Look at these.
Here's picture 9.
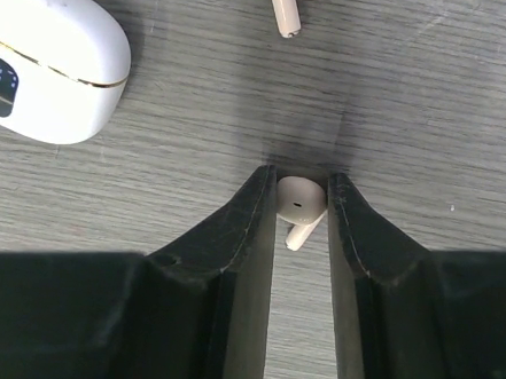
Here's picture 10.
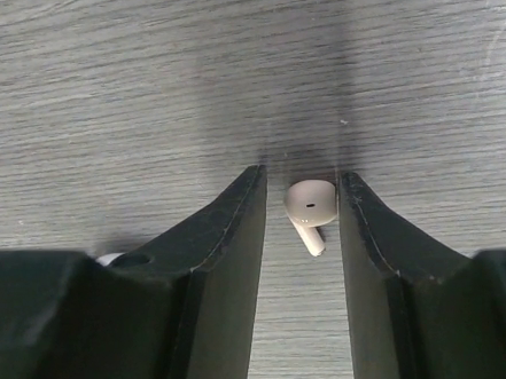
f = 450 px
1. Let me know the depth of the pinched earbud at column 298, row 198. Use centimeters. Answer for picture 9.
14.7
